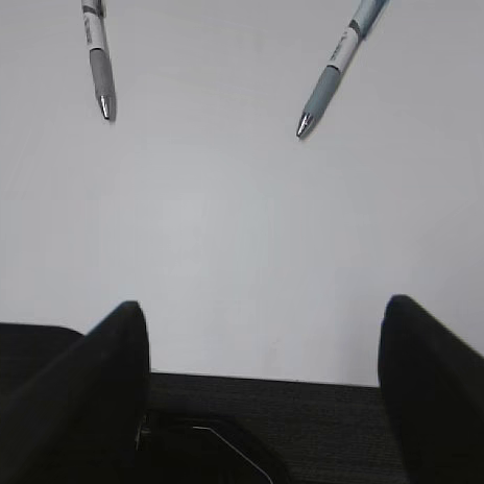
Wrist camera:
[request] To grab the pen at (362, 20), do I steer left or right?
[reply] Right.
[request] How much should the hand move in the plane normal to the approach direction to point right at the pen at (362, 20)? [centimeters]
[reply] Right by 7.4 centimeters; up by 5.8 centimeters.
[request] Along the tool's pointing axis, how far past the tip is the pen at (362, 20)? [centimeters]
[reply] Approximately 28.5 centimeters.
